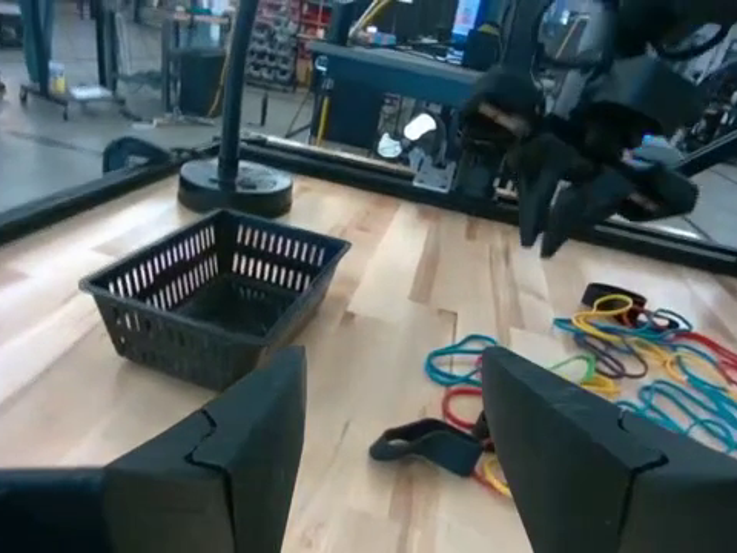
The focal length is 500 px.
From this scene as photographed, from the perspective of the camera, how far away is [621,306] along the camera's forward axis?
469mm

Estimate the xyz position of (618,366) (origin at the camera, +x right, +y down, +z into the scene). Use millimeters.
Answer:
(194, 70, 391)

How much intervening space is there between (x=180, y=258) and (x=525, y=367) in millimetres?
299

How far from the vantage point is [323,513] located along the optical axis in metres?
0.23

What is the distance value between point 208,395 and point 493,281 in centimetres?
30.6

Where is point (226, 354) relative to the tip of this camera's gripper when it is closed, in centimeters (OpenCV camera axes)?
(-8.0, 2.0, 14.5)

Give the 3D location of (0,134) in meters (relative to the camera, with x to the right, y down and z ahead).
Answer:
(-2.354, -0.909, 3.077)

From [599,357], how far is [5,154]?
339.1 cm

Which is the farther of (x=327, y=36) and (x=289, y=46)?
(x=289, y=46)

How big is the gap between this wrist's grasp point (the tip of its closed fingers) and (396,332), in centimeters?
26.8

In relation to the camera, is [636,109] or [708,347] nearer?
[636,109]

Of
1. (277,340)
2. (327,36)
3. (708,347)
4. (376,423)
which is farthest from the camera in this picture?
(327,36)

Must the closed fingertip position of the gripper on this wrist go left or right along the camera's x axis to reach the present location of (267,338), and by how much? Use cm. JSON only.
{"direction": "left", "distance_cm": 5.7}

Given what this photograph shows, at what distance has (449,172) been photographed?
0.70 meters

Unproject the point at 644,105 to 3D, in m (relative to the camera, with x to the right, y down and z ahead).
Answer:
(0.176, -0.109, 0.322)

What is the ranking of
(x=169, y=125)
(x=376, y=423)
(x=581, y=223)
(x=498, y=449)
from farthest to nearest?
(x=169, y=125) > (x=581, y=223) > (x=376, y=423) > (x=498, y=449)

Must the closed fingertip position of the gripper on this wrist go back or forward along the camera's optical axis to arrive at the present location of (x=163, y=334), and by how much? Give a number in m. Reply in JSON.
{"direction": "forward", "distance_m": 0.151}

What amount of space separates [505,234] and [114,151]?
0.48 meters

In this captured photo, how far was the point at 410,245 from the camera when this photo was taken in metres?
0.54

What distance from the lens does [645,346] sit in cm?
42.7

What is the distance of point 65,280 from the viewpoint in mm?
354

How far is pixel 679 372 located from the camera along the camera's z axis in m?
0.40

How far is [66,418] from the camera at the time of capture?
0.24 metres

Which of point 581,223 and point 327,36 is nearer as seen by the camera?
point 581,223

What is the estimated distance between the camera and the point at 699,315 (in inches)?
19.96

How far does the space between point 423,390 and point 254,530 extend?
261 mm
